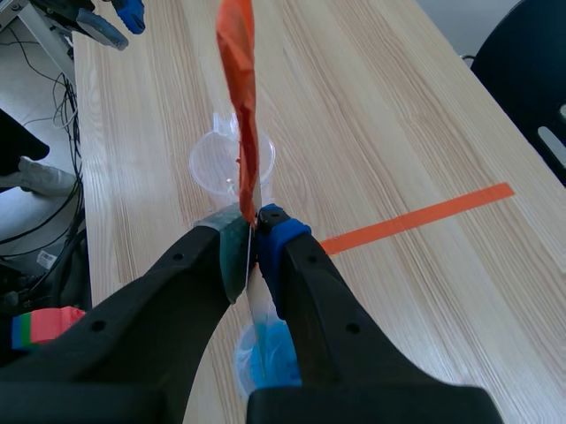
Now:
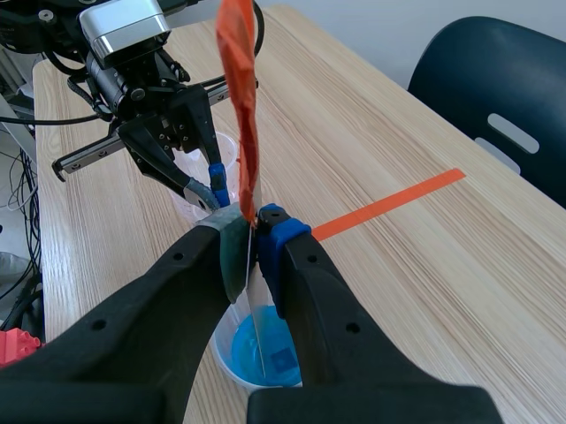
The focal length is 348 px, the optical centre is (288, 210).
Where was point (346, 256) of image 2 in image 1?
[370, 270]
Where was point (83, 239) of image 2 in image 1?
[123, 215]
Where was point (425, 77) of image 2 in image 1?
[499, 48]
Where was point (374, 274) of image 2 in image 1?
[395, 293]
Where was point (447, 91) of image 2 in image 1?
[520, 70]
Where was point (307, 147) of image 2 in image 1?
[349, 136]
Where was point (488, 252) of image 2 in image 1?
[516, 287]
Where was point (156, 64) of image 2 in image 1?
moved
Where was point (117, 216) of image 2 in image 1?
[154, 194]
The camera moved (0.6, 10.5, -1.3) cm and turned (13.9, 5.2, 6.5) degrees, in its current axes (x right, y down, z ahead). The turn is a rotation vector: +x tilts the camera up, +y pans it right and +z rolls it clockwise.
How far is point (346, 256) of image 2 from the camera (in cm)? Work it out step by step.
In image 1: (370, 270)
Lens distortion: small
With the camera's turn undone = (370, 270) rotated by (-13.9, -5.2, -6.5) degrees = (353, 352)
Disparity in y = 352 - 256 = 96 px
Pixels from centre = 352 - 210 = 142 px
Depth = (focal length × move down - pixels from centre × move ahead) / disparity = (348 × 10.5 - 142 × (-1.3)) / 96 = (3654 - (-184.6)) / 96 = 3838.6 / 96 = 40.0 cm
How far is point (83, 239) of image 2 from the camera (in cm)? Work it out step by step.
In image 1: (123, 215)
Lens distortion: small
With the camera's turn undone = (123, 215) rotated by (-13.9, -5.2, -6.5) degrees = (81, 327)
Disparity in y = 327 - 239 = 88 px
Pixels from centre = 327 - 210 = 117 px
Depth = (focal length × move down - pixels from centre × move ahead) / disparity = (348 × 10.5 - 117 × (-1.3)) / 88 = (3654 - (-152.1)) / 88 = 3806.1 / 88 = 43.3 cm
